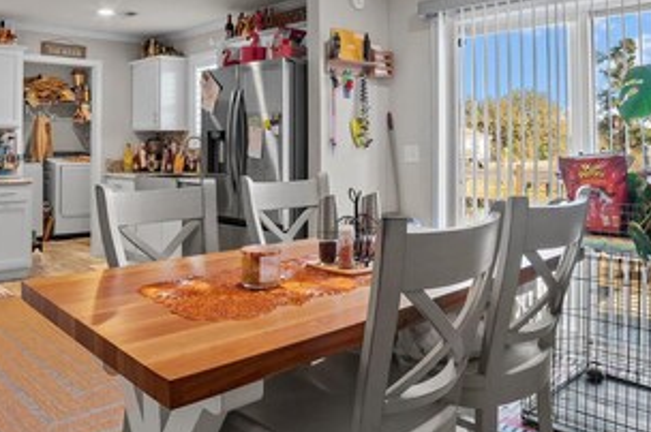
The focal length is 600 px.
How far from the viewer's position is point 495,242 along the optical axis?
4.52 feet

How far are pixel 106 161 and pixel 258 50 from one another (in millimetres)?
3141

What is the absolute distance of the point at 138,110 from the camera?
6362 millimetres

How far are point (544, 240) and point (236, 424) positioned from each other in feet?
2.74

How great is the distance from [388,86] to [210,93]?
4.47 ft

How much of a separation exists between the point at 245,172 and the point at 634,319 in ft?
8.33

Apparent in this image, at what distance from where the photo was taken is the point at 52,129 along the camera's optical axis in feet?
22.0

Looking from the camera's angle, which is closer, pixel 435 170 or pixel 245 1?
pixel 435 170

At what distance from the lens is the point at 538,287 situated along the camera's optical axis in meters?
2.80

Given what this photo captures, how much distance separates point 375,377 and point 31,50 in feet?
19.5

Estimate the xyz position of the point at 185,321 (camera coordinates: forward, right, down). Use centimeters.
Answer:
(126, -29, 21)

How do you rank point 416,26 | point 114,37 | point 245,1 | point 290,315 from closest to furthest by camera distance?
point 290,315
point 416,26
point 245,1
point 114,37

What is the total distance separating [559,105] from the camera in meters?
3.28

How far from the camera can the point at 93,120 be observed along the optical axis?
626cm

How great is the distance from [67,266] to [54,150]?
1.89m

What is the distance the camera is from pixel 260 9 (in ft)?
16.1

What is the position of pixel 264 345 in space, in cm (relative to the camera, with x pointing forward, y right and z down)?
(111, -11, 23)

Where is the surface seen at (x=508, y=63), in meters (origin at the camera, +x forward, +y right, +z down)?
(3.49, 1.05, -0.90)

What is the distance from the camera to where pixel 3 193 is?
4.92 meters

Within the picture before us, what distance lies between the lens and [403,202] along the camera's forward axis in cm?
417

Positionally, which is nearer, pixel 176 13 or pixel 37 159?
pixel 176 13

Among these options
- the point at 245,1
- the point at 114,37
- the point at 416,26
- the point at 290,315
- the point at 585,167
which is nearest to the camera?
the point at 290,315

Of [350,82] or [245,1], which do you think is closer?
[350,82]
